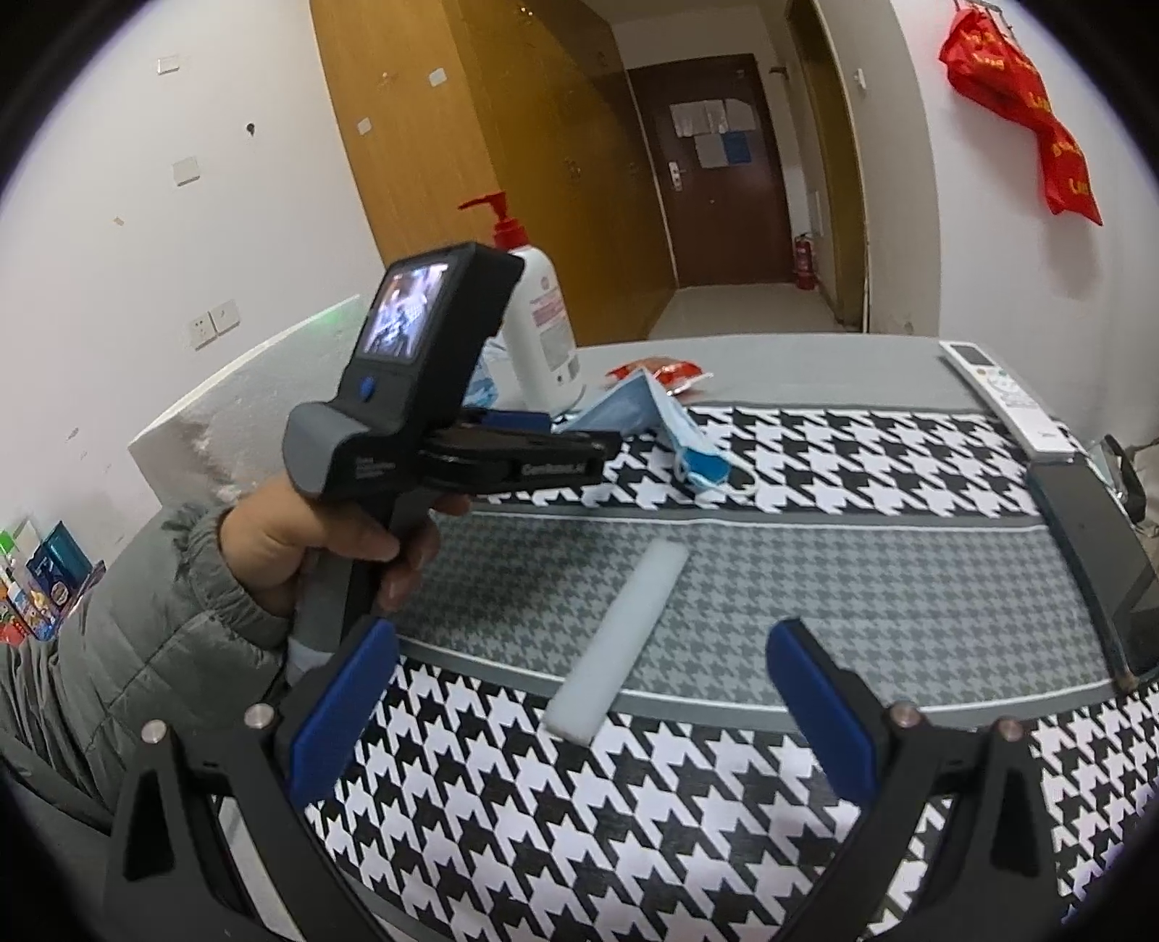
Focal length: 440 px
Prompt: Check whether the width of the white foam tube at (581, 704) is under 0.01 m. True or false?
Response: False.

Prompt: What's the range from the camera to the white foam tube at (581, 704) in m? Roughly is fine. Leave out the unit.
Response: 0.16

